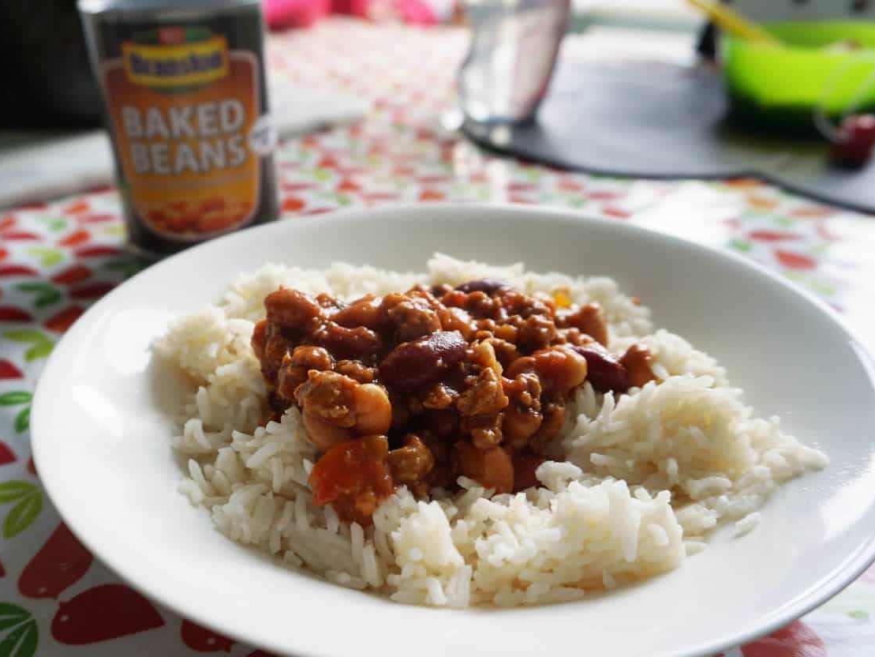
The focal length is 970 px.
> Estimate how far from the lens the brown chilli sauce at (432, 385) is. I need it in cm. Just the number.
28.1
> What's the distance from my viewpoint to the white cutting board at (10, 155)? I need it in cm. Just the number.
61.7
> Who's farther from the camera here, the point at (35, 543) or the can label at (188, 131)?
can label at (188, 131)
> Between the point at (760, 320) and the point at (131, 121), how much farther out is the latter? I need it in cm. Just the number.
8.2
